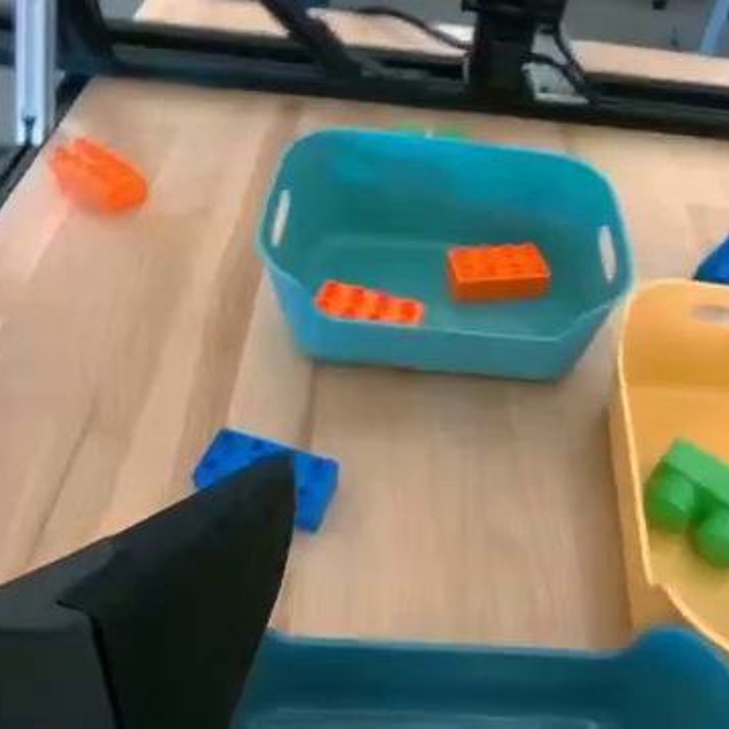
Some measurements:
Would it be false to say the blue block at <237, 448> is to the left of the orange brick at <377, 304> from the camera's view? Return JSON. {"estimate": "no"}
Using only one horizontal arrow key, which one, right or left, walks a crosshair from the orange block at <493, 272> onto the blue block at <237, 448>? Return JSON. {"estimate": "left"}
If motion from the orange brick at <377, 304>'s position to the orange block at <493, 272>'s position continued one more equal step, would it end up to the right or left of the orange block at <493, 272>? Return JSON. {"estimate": "right"}
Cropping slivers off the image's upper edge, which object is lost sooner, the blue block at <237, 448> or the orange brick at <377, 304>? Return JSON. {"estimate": "the orange brick"}
